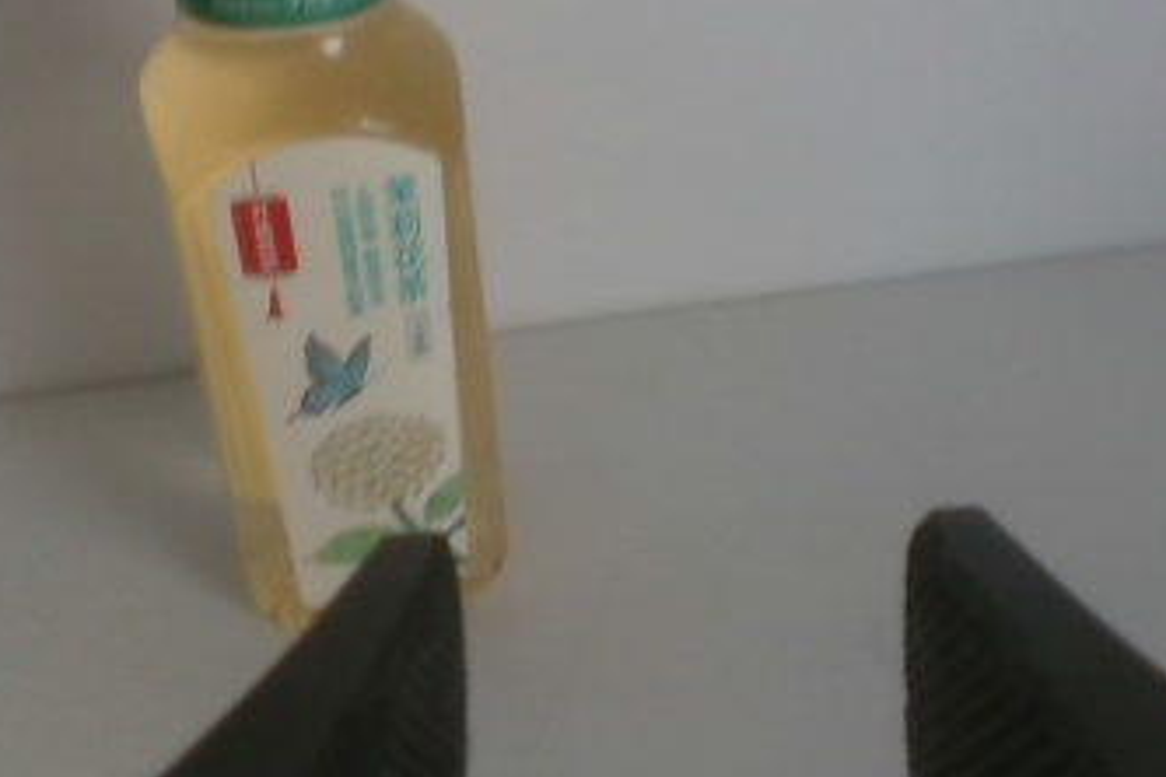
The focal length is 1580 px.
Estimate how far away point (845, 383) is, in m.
0.457
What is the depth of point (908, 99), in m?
0.454
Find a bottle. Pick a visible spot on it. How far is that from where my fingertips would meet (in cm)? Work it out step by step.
Where the fingertips would meet: pixel (699, 644), depth ≈ 11.9 cm
Bottle: pixel (302, 78), depth ≈ 31.5 cm
Ahead = object depth - fingertip depth = 31.5 - 11.9 = 19.6 cm
Right of the fingertips ≈ -7.2 cm
Down from the fingertips ≈ -6.1 cm
Distance = sqrt(ahead^2 + right^2 + down^2) = sqrt(19.6^2 + (-7.2)^2 + (-6.1)^2) = 21.8 cm
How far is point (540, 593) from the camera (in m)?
0.387
